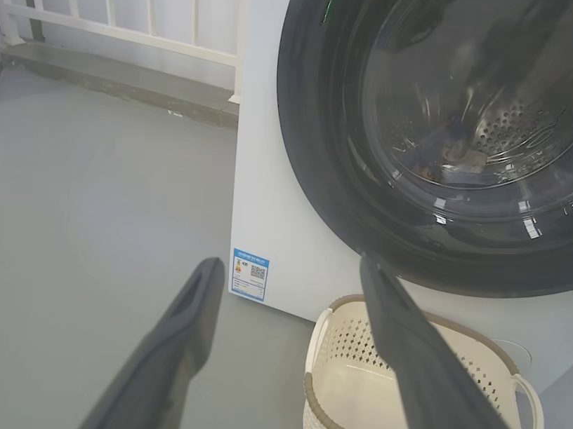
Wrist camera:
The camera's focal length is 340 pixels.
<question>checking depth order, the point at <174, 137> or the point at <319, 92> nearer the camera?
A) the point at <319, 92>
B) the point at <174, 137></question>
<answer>A)</answer>
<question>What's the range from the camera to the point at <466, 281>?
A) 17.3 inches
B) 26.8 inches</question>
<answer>A)</answer>
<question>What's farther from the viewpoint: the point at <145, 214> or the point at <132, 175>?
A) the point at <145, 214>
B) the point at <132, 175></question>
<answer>B)</answer>
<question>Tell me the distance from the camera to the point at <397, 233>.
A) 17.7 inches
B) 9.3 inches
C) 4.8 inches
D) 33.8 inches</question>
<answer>A)</answer>
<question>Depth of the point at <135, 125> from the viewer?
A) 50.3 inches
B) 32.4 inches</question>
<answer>A)</answer>
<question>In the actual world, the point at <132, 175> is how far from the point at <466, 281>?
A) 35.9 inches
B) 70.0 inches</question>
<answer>A)</answer>
